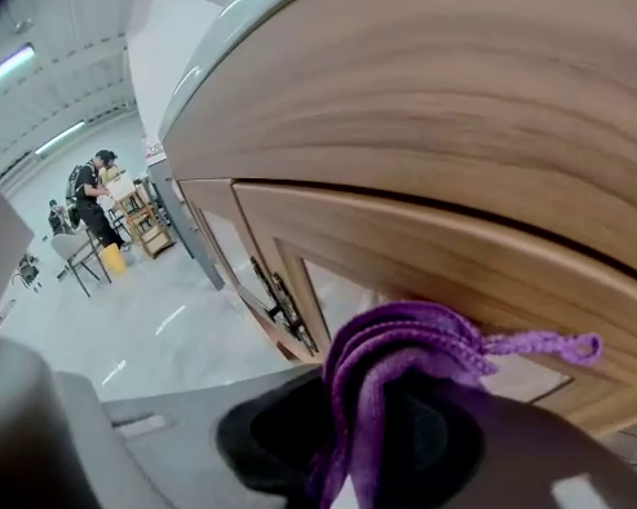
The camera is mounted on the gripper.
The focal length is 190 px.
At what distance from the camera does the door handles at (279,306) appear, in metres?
0.235 metres

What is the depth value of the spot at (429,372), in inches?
2.8 inches

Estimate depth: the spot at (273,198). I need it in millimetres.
119 millimetres

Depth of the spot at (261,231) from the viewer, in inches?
6.4 inches

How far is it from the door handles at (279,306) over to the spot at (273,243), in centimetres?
10.5 centimetres

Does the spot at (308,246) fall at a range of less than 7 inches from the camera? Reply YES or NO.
YES

